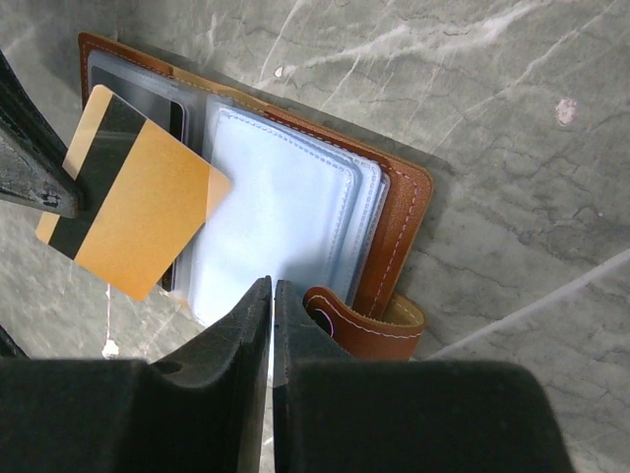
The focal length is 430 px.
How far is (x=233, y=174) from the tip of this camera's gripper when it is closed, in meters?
0.04

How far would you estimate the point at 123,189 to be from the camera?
0.16 metres

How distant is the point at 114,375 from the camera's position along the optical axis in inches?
1.25

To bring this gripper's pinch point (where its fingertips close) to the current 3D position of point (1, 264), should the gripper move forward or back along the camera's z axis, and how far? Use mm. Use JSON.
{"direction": "forward", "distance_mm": 188}

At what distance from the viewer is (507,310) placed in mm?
119

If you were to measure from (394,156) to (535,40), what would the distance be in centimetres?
4.2

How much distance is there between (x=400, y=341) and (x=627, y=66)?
0.08 meters

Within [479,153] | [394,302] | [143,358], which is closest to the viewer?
[479,153]

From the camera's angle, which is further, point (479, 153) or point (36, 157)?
point (36, 157)

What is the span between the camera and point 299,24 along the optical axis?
124 mm

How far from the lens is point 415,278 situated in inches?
5.15

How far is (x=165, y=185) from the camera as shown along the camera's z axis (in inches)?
6.03

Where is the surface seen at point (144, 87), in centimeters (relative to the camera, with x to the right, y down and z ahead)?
(-6.2, -5.4, 15.2)

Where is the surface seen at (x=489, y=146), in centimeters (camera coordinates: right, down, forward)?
(4.3, -2.2, 10.8)

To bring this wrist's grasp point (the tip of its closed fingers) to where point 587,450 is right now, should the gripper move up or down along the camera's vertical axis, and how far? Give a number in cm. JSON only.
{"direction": "down", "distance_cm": 4.0}

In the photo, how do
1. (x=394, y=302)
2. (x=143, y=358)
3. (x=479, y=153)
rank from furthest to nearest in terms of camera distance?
(x=143, y=358) > (x=394, y=302) > (x=479, y=153)

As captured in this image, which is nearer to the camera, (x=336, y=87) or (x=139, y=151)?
(x=336, y=87)

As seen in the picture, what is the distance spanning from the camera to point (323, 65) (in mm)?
124

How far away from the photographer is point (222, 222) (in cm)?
15.5

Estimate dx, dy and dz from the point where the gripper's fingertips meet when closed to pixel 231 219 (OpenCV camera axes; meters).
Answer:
(-0.015, -0.024, 0.003)

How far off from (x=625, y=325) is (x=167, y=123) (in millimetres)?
148

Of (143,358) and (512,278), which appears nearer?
(512,278)

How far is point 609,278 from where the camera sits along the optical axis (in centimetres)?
10.3

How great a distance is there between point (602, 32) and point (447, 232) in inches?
2.18

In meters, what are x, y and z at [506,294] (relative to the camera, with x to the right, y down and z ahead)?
(0.051, 0.015, 0.117)

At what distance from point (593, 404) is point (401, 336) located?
51 mm

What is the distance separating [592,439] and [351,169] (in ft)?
0.32
